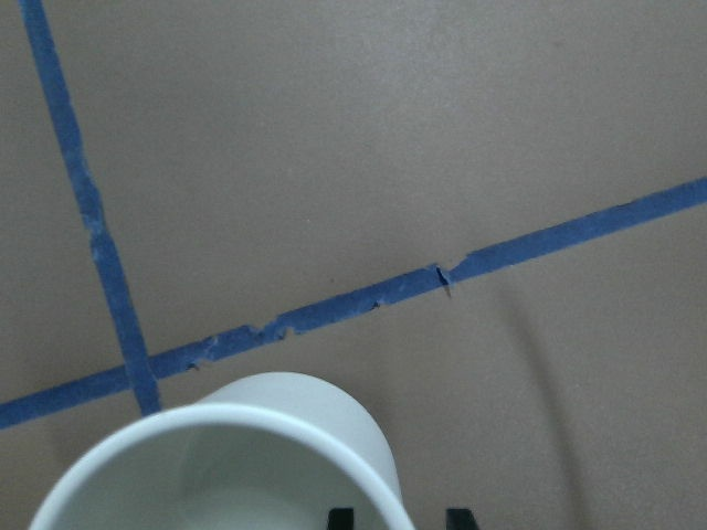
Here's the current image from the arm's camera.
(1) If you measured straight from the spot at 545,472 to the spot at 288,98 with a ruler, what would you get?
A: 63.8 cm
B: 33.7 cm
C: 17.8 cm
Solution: C
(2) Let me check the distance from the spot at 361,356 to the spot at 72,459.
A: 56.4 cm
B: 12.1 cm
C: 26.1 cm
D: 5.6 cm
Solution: B
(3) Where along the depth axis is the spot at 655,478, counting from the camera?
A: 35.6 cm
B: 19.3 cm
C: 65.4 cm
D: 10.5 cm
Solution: B
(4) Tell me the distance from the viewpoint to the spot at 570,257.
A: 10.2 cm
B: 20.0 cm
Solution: B
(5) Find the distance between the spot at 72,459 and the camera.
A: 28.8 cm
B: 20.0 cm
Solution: B
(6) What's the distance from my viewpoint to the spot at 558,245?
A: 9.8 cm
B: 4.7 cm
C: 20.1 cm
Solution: C
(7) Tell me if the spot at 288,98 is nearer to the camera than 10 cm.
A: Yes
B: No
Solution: B
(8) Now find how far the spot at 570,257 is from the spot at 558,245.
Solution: 0.7 cm
